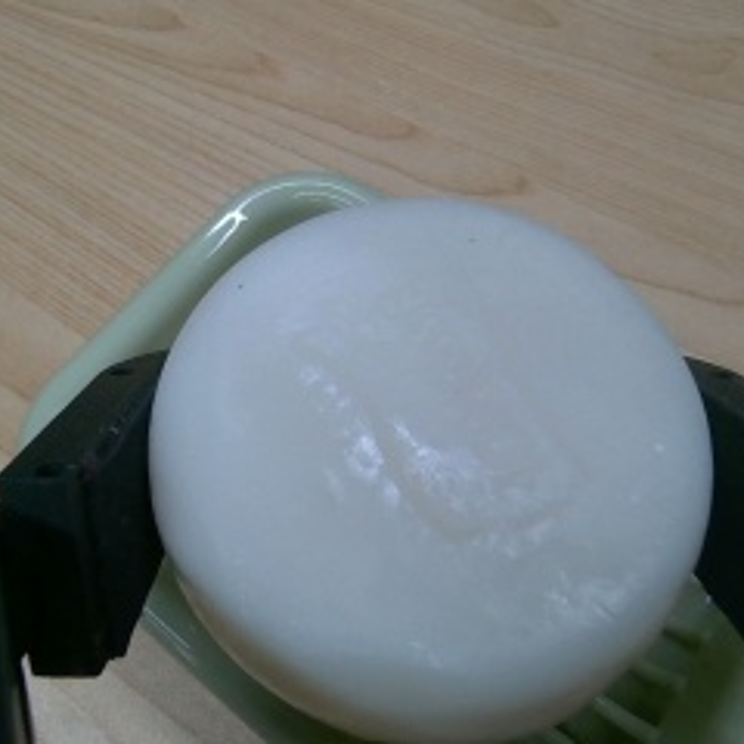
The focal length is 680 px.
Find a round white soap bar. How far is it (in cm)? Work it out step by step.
Location: (432, 460)
Endpoints: (230, 272), (622, 664)
Size in the image = √((622 − 230)² + (664 − 272)²) = 554 px
Physical size ≈ 6.1 cm
Distance = focal length × physical size / size in the image = 680 × 6.1 / 554 = 7.5 cm
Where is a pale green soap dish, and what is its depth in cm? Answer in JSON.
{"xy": [714, 683], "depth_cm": 9.8}
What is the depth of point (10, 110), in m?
0.191
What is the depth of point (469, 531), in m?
0.068
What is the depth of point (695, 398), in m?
0.077
